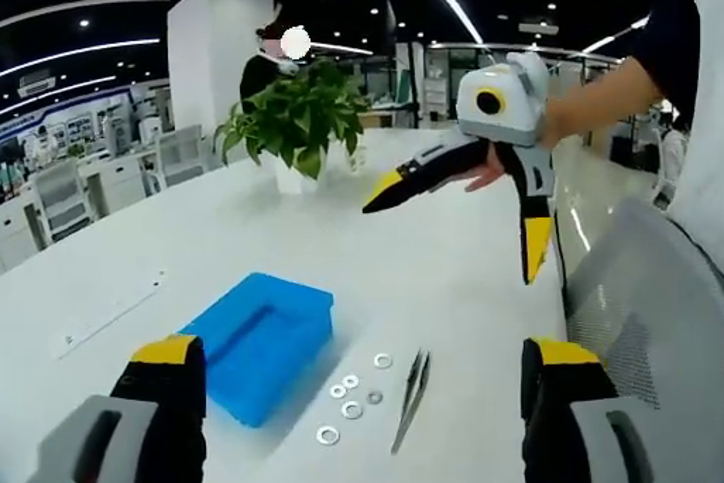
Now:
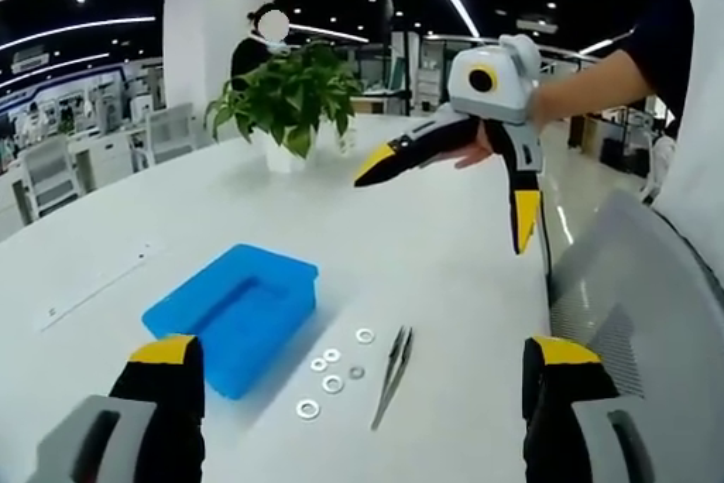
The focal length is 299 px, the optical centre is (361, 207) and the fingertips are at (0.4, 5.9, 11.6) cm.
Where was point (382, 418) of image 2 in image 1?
[402, 442]
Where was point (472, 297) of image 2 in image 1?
[486, 316]
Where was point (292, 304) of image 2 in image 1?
[309, 331]
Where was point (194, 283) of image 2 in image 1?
[212, 311]
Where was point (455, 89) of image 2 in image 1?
[463, 112]
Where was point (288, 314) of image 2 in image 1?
[305, 341]
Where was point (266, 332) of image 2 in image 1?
[284, 361]
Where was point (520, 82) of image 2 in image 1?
[528, 102]
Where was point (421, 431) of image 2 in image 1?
[439, 453]
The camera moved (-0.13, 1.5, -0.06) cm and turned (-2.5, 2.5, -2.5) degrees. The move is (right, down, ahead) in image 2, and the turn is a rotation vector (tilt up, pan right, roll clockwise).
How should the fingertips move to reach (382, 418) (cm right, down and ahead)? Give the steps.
Same point in image 1: (402, 442)
Lens distortion: too large to triangulate
Estimated depth ≈ 20.2 cm
Right of the camera ≈ 1.7 cm
Down from the camera ≈ 17.6 cm
From the fingertips = (right, down, depth) - fingertips = (1.7, 17.6, 20.2) - (0.4, 5.9, 11.6) = (1.3, 11.7, 8.6) cm
Would the fingertips close on that exact spot? no
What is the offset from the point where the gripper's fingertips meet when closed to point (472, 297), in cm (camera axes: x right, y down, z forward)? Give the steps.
Same point in image 1: (486, 316)
Lens distortion: too large to triangulate
Estimated depth ≈ 34.2 cm
Right of the camera ≈ 13.7 cm
Down from the camera ≈ 11.2 cm
From the fingertips = (right, down, depth) - fingertips = (13.7, 11.2, 34.2) - (0.4, 5.9, 11.6) = (13.3, 5.3, 22.6) cm
Would the fingertips close on that exact spot? no
